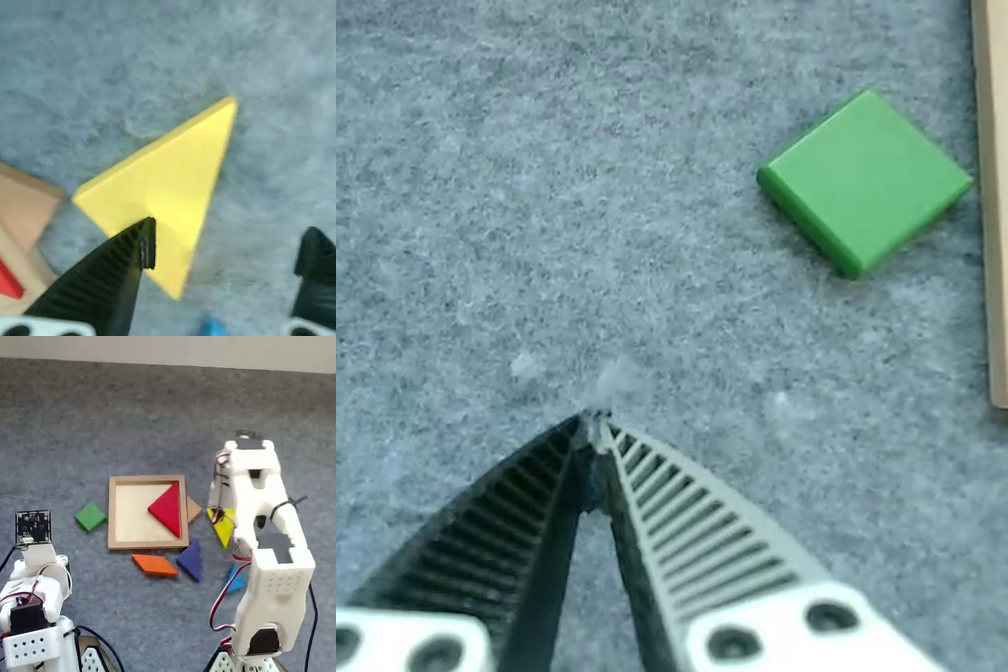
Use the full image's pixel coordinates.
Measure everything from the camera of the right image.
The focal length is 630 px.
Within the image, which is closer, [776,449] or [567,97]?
[776,449]

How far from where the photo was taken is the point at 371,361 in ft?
0.504

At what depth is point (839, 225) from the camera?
0.147 meters

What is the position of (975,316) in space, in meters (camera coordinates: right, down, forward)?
(0.070, -0.004, 0.151)

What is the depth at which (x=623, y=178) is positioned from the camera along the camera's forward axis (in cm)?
16.2

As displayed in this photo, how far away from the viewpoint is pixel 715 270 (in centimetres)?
15.6

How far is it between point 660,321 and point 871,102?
72 millimetres

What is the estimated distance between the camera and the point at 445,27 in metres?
0.176

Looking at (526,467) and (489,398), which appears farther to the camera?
(489,398)

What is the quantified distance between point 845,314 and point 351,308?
12.3 centimetres

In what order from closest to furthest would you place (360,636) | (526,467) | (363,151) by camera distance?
1. (360,636)
2. (526,467)
3. (363,151)

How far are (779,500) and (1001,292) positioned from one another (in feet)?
0.219

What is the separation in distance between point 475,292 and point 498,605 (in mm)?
92

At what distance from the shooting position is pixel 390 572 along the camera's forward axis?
0.085m

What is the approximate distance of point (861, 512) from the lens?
0.141 m

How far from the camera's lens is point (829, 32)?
17.0cm

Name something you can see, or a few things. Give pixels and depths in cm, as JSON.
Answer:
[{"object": "green square", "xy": [867, 180], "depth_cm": 15.0}]

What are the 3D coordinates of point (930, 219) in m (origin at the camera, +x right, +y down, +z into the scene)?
(0.059, -0.027, 0.149)
